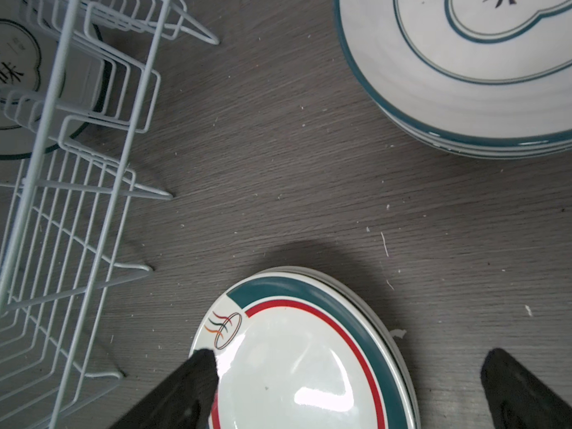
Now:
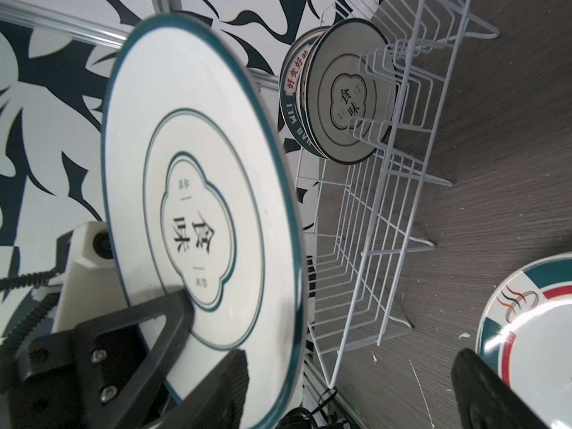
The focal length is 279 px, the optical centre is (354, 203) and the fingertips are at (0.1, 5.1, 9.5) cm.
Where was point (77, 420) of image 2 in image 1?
out of view
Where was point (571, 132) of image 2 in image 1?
[273, 157]
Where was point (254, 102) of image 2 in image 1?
out of view
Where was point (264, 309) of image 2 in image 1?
out of view
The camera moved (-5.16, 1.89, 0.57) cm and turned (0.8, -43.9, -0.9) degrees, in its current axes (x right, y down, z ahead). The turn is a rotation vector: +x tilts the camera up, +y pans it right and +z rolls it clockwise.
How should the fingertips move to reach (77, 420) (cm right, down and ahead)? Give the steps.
Match in image 1: out of view, so can't triangulate
Depth by eye ≈ 15.8 cm
Right of the camera ≈ -15.7 cm
Down from the camera ≈ 11.5 cm
From the fingertips = (right, down, depth) - fingertips = (-15.7, 11.5, 15.8) - (0.1, 5.1, 9.5) = (-15.8, 6.4, 6.3) cm
Between the fingers? no
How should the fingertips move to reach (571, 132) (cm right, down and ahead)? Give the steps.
Match in image 1: (273, 157)
Lens distortion: small
With the camera's turn undone = (273, 157) rotated by (-0.8, 43.9, 0.9) degrees = (501, 158)
Shift in x = 501 - 571 = -70 px
Pixels from centre = 501 - 354 = 147 px
Depth = (focal length × move right - pixels from centre × move ahead) / shift = (279 × (-5.16) - 147 × 0.57) / (-70) = (-1439.64 - 83.79) / (-70) = -1523.43 / (-70) = 21.8 cm
Right of the camera ≈ 17.1 cm
Down from the camera ≈ -5.1 cm
From the fingertips = (right, down, depth) - fingertips = (17.1, -5.1, 21.8) - (0.1, 5.1, 9.5) = (17.0, -10.2, 12.3) cm
Between the fingers? no
